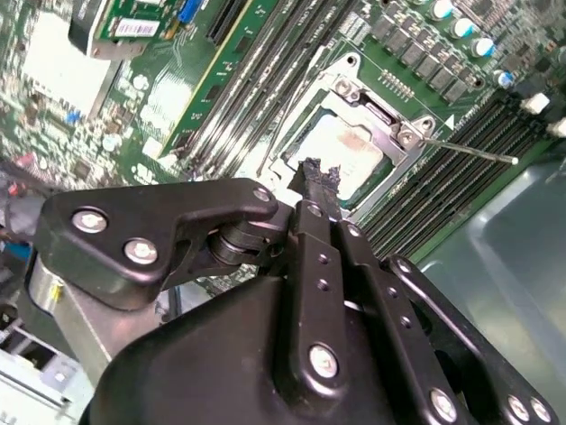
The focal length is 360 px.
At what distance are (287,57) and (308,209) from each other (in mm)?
112

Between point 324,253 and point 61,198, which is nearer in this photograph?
point 61,198

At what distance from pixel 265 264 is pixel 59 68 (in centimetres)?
18.4

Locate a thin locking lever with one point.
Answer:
(470, 148)

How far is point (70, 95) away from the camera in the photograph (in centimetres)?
21.2

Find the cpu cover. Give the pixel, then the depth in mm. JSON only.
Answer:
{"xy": [405, 134], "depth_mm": 201}

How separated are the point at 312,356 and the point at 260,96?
171 millimetres

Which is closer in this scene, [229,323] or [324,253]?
[229,323]

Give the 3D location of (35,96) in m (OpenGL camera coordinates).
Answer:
(-0.157, 0.074, -0.224)

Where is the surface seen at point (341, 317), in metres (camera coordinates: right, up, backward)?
(0.012, -0.022, -0.076)

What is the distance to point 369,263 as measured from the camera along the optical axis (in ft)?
0.360

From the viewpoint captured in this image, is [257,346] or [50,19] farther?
[50,19]

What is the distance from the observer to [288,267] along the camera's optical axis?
0.092 meters

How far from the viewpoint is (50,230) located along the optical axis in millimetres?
66

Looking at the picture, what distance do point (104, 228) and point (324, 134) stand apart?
15.3 cm

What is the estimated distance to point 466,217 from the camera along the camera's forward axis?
0.733ft

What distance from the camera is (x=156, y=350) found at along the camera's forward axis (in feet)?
0.192

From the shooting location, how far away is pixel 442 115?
20.0cm

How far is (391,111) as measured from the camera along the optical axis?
0.642ft
